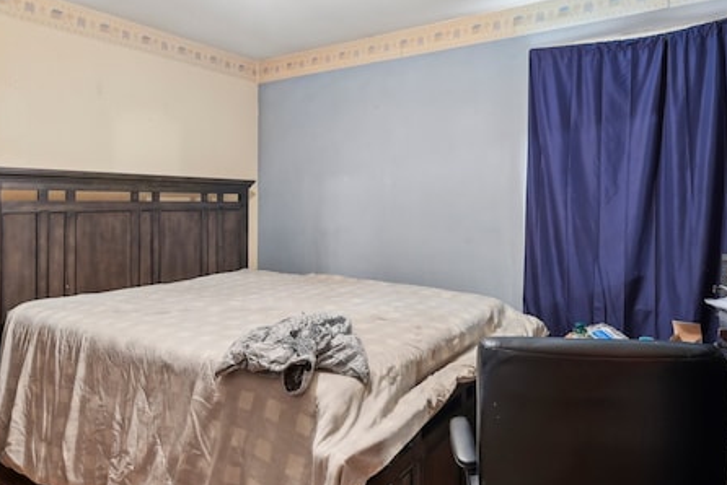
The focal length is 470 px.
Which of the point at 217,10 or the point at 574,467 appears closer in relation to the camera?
the point at 574,467

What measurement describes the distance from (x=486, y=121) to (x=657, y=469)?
2.43m

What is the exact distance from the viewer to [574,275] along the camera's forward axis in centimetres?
278

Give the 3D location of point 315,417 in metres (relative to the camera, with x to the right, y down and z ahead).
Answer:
(-0.14, 0.54, 1.54)

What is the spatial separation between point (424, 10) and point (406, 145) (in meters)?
0.95

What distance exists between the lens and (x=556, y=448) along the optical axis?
113 centimetres

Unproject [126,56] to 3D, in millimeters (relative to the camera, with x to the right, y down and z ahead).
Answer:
(-1654, -1320, 3316)

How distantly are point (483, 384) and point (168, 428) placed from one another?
4.30 ft

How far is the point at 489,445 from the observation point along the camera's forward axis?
1.17 m

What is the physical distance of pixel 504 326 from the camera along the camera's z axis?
8.52ft

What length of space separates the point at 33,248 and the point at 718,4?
4.02 meters

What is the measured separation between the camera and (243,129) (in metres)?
4.16

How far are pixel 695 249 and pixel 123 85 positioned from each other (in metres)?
3.73

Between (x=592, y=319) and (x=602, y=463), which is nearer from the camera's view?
(x=602, y=463)

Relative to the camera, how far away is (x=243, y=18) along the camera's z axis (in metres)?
3.22

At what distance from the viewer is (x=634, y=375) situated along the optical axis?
106 cm

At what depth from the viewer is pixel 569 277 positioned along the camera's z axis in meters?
2.80

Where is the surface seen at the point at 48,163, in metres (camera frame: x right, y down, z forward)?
(-1.93, -0.50, 3.01)

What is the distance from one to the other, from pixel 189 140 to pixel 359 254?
162 cm

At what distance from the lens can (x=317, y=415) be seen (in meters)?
1.54

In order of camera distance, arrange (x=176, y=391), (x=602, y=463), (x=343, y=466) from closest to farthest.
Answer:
(x=602, y=463) → (x=343, y=466) → (x=176, y=391)

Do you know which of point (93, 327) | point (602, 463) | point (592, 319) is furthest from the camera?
point (592, 319)
